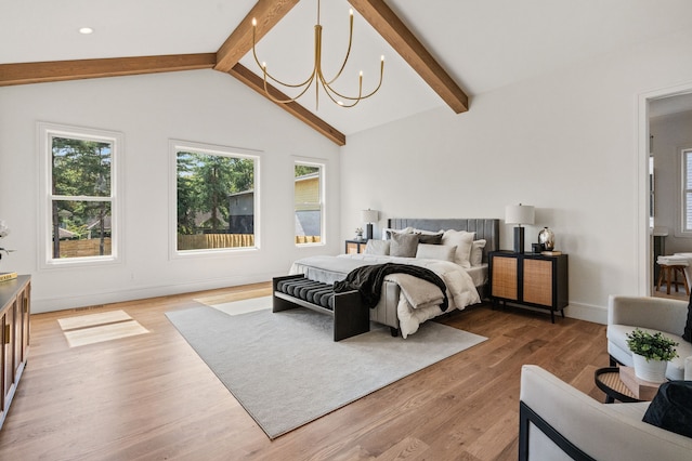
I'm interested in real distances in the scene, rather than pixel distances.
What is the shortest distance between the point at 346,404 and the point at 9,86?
5.27 metres

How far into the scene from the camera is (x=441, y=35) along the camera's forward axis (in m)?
4.26

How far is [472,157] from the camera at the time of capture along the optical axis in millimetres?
5245

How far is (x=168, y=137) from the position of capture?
5.42 meters

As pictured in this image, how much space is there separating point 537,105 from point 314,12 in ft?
10.1

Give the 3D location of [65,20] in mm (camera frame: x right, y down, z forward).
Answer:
(-2754, -2069, 3475)

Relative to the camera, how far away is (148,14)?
12.6 ft

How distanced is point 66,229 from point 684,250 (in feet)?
30.7

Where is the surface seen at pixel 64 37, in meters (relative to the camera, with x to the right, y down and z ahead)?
(-3.00, -2.06, 3.76)

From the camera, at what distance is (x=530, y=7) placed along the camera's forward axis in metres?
3.55

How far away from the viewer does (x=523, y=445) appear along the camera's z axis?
132cm

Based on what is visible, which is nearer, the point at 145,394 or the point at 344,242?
the point at 145,394

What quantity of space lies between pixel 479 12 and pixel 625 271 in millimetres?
3225

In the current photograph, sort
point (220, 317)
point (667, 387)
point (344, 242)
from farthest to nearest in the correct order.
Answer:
point (344, 242) > point (220, 317) > point (667, 387)

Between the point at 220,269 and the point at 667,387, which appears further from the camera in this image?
the point at 220,269

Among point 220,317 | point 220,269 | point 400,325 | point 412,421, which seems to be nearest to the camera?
point 412,421

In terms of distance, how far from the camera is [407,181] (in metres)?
6.21

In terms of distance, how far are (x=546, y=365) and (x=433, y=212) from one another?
326cm

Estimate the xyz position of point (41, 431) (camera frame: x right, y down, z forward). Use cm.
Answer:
(-172, 114, 200)

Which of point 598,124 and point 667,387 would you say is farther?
point 598,124

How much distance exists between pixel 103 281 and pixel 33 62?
2805mm

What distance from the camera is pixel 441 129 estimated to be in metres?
5.63

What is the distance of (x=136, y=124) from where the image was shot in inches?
202
